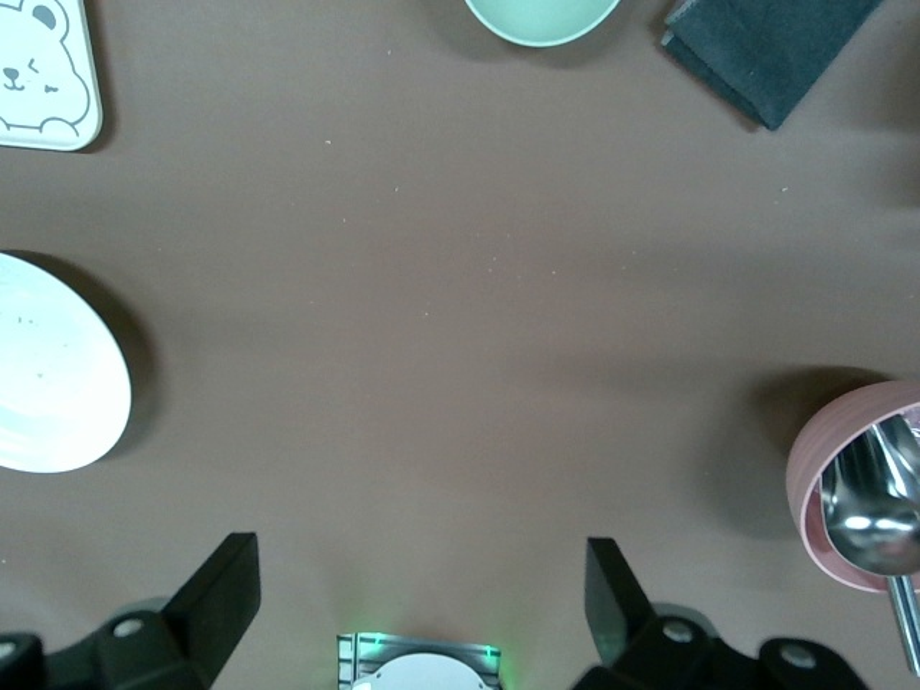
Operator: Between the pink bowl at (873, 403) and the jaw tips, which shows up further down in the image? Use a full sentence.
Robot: The jaw tips are further down in the image.
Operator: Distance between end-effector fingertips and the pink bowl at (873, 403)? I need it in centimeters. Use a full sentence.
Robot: From the fingertips, the distance to the pink bowl comes to 44.2cm.
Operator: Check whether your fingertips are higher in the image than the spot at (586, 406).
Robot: No.
